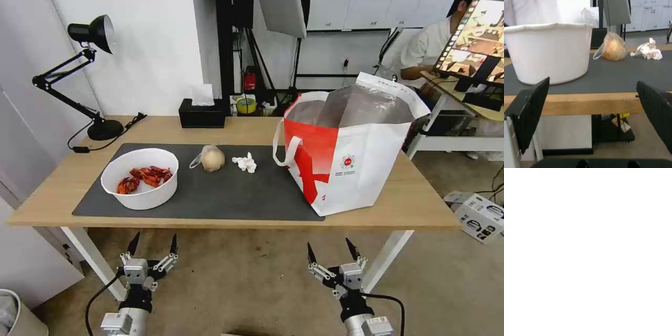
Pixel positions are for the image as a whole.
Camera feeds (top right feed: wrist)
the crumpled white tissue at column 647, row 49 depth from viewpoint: 0.411 metres
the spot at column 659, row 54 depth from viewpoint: 0.413 metres
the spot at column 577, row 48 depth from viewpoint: 0.234 metres
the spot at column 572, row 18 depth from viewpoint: 0.804 metres
